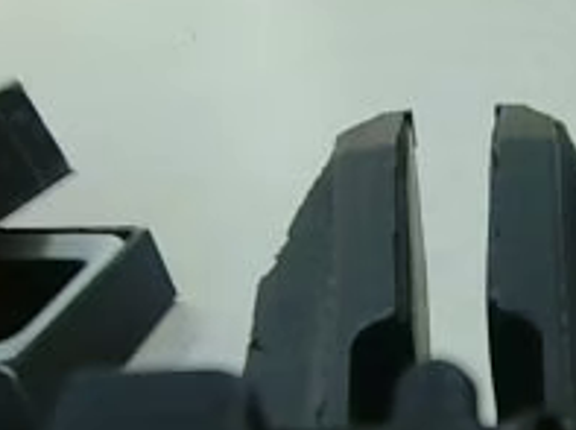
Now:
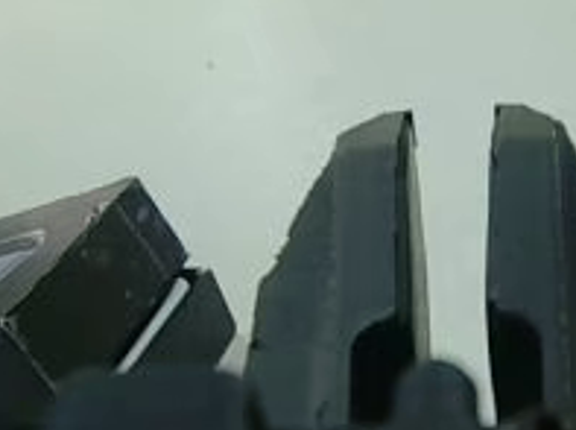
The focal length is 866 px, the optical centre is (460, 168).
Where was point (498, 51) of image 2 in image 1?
[498, 35]
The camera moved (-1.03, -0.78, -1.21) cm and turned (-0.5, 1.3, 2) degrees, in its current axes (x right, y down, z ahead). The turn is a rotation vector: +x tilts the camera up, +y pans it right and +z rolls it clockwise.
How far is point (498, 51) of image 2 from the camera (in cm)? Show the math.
Match in image 1: (498, 35)
Lens distortion: small
With the camera's turn undone = (498, 35) rotated by (0.5, -1.3, -2) degrees = (474, 26)
Disparity in y = 26 − 51 = -25 px
Pixels from centre = 26 − 168 = -142 px
Depth = (focal length × move down − pixels from centre × move ahead) / disparity = (866 × (-0.78) − (-142) × (-1.21)) / (-25) = (-675.48 − 171.82) / (-25) = -847.3 / (-25) = 33.9 cm
